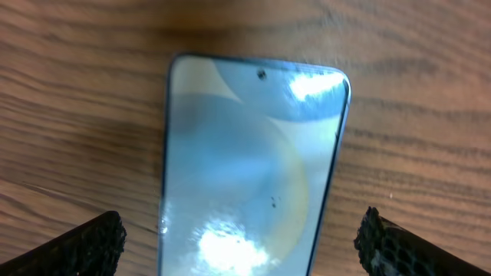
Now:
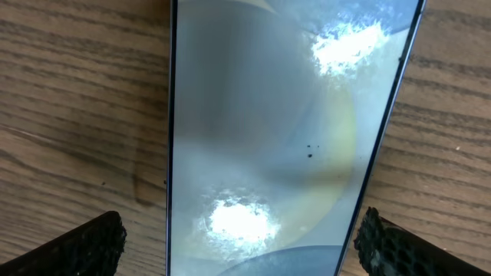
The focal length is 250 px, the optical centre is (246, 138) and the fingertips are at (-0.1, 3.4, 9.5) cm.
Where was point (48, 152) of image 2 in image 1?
[59, 203]
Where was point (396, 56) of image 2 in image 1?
[333, 134]
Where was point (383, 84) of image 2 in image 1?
[326, 154]
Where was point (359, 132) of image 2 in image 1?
[310, 188]
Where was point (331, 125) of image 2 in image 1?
[288, 182]
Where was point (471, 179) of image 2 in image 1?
[404, 219]
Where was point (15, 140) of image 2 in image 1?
[31, 194]
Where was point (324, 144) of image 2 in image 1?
[285, 197]
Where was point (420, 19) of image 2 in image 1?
[347, 108]
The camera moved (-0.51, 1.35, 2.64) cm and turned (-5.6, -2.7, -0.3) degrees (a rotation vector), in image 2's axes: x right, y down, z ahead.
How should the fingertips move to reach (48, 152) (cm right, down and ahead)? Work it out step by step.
Match in image 1: (59, 203)
Lens distortion: small
With the camera's turn undone = (59, 203) rotated by (5.6, 2.7, 0.3) degrees = (80, 175)
Parallax in x = 80 − 48 = 32 px
Pixels from centre = 80 − 246 = -166 px
Depth = (focal length × move right − pixels from centre × move ahead) ÷ parallax = (250 × (-0.51) − (-166) × 2.64) ÷ 32 = (-127.5 − (-438.24)) ÷ 32 = 310.74 ÷ 32 = 9.7 cm
Right of the camera = (x − centre x) × depth ÷ focal length = (48 − 246) × 9.7 ÷ 250 = -7.7 cm
Down from the camera = (y − centre y) × depth ÷ focal length = (152 − 138) × 9.7 ÷ 250 = 0.5 cm
Offset = (right, down, depth) − fingertips = (-7.7, 0.5, 9.7) − (-0.1, 3.4, 9.5) = (-7.6, -2.9, 0.2) cm
Between the fingers? no
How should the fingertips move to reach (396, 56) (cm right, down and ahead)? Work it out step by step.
Match in image 1: (333, 134)
Lens distortion: small
With the camera's turn undone = (333, 134) rotated by (5.6, 2.7, 0.3) degrees = (347, 110)
Parallax in y = 110 − 56 = 54 px
Pixels from centre = 110 − 138 = -28 px
Depth = (focal length × move down − pixels from centre × move ahead) ÷ parallax = (250 × 1.35 − (-28) × 2.64) ÷ 54 = (337.5 − (-73.92)) ÷ 54 = 411.42 ÷ 54 = 7.6 cm
Right of the camera = (x − centre x) × depth ÷ focal length = (396 − 246) × 7.6 ÷ 250 = 4.6 cm
Down from the camera = (y − centre y) × depth ÷ focal length = (56 − 138) × 7.6 ÷ 250 = -2.5 cm
Offset = (right, down, depth) − fingertips = (4.6, -2.5, 7.6) − (-0.1, 3.4, 9.5) = (4.7, -5.9, -1.9) cm
Between the fingers? no
